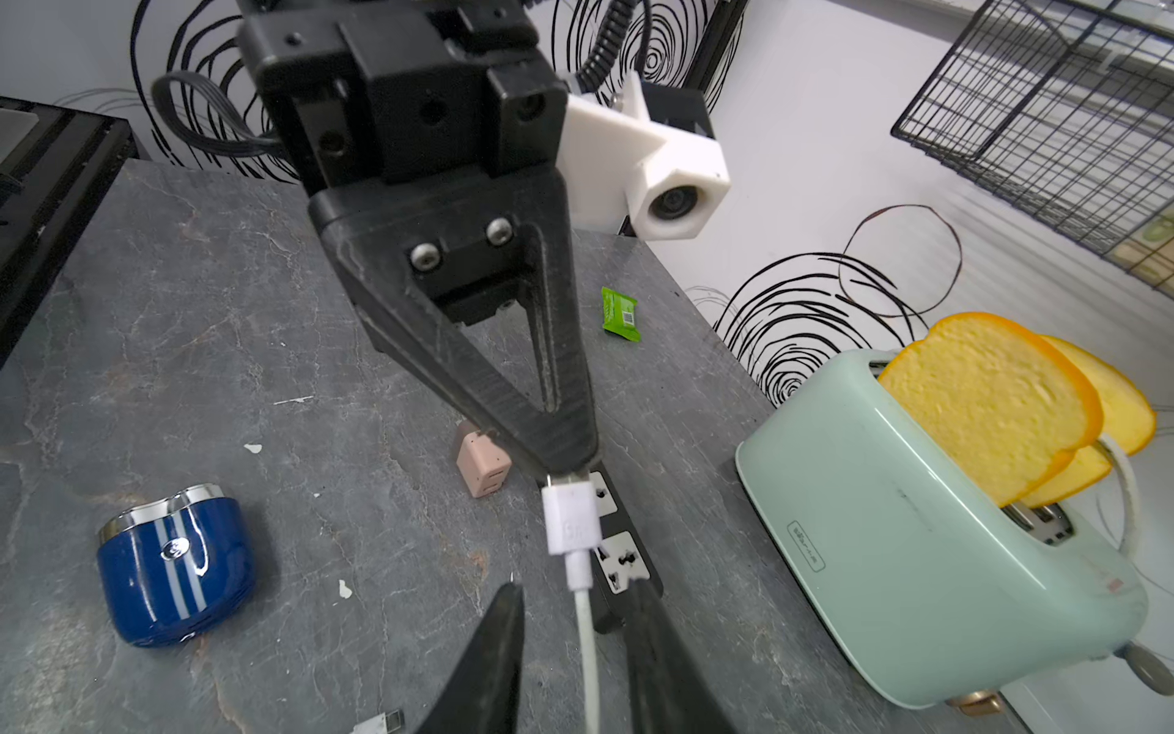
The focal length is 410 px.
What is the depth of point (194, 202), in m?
0.426
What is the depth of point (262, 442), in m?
0.291
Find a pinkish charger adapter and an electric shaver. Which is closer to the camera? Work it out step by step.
Pinkish charger adapter: pixel (480, 467), depth ≈ 29.8 cm
Electric shaver: pixel (175, 566), depth ≈ 20.6 cm
Comparison: 20.6 < 29.8
Answer: electric shaver
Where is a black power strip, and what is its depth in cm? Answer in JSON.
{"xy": [619, 552], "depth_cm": 29.9}
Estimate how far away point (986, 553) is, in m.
0.254
